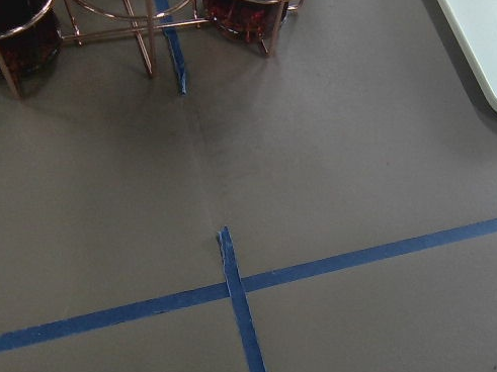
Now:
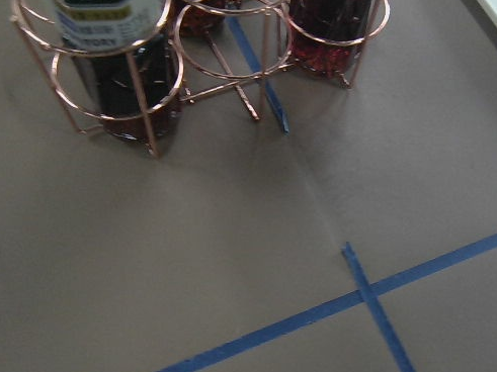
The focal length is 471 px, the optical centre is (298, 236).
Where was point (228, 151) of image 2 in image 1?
[108, 104]
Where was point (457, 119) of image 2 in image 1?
[381, 111]
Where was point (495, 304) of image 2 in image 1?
[381, 320]
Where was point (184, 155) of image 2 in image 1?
[56, 101]
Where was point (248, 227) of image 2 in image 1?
[111, 193]
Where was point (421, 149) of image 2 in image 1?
[334, 136]
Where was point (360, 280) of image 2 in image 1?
[231, 272]
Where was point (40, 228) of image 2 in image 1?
out of view
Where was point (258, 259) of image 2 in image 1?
[115, 231]
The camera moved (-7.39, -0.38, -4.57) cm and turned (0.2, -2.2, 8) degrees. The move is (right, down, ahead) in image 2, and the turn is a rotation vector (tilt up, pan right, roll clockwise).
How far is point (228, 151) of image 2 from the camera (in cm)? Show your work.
Match in image 1: (108, 104)
Lens distortion: small
Corrected for the turn = (108, 104) rotated by (-0.2, 2.2, -8) degrees = (113, 134)
Disparity in x = 113 − 228 = -115 px
Pixels from centre = 113 − 298 = -185 px
Depth = (focal length × move right − pixels from centre × move ahead) ÷ disparity = (471 × (-7.39) − (-185) × (-4.57)) ÷ (-115) = (-3480.69 − 845.45) ÷ (-115) = -4326.14 ÷ (-115) = 37.6 cm
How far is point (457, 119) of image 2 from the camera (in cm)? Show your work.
Match in image 1: (381, 111)
Lens distortion: small
Corrected for the turn = (381, 111) rotated by (-0.2, 2.2, -8) degrees = (381, 100)
Disparity in x = 381 − 457 = -76 px
Pixels from centre = 381 − 298 = 83 px
Depth = (focal length × move right − pixels from centre × move ahead) ÷ disparity = (471 × (-7.39) − 83 × (-4.57)) ÷ (-76) = (-3480.69 − (-379.31)) ÷ (-76) = -3101.38 ÷ (-76) = 40.8 cm
